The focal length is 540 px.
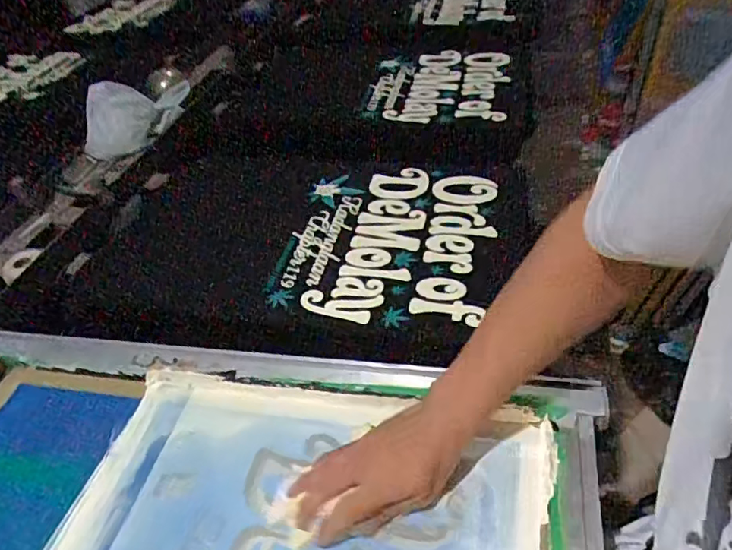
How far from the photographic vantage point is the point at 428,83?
47.50 inches

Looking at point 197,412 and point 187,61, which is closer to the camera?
point 197,412

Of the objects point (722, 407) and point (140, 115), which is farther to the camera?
point (140, 115)

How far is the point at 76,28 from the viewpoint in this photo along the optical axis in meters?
2.00

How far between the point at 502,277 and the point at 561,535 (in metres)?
0.37

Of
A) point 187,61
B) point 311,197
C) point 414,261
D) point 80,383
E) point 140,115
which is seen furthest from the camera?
point 187,61

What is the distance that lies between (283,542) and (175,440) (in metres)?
0.17

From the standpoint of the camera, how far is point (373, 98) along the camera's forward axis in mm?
1186

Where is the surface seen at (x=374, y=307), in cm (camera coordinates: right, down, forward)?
(1.2, 4.3, 72.4)

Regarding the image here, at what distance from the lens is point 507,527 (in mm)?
462

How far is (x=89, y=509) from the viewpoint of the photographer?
538mm

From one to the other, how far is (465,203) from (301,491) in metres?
0.54

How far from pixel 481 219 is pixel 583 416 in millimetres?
405

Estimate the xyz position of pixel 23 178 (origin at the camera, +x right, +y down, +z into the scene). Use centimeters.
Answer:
(-63.6, -17.8, 100.2)

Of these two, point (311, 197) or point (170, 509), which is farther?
point (311, 197)

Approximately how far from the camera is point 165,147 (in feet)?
3.87

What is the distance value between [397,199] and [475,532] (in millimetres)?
558

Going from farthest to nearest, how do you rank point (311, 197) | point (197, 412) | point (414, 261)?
point (311, 197)
point (414, 261)
point (197, 412)

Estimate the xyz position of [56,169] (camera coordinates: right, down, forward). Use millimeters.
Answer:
(-587, -200, 1026)

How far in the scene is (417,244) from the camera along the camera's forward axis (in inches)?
32.08

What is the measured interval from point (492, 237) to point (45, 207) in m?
0.83

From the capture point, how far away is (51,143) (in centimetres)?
102.7

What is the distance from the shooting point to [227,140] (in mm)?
1225
